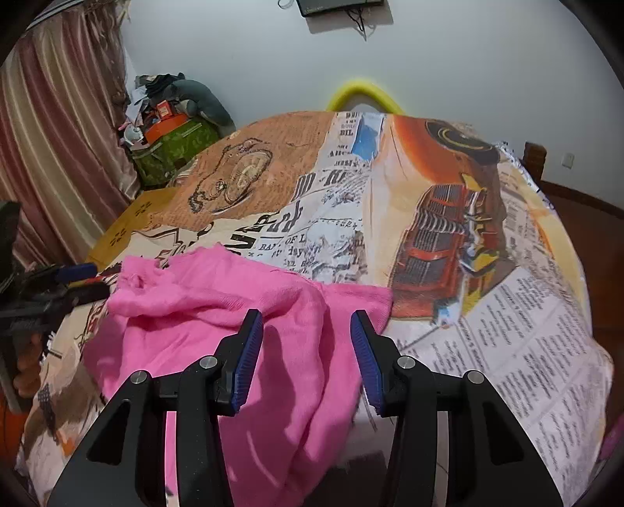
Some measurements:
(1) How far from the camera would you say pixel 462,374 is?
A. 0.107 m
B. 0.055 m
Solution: A
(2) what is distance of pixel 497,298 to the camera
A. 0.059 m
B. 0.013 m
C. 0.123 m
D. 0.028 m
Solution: C
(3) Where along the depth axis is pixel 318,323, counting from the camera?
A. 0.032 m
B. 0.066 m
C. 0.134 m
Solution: C
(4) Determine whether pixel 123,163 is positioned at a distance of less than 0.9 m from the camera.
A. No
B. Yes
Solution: A
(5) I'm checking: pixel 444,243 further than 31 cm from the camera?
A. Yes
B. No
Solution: B
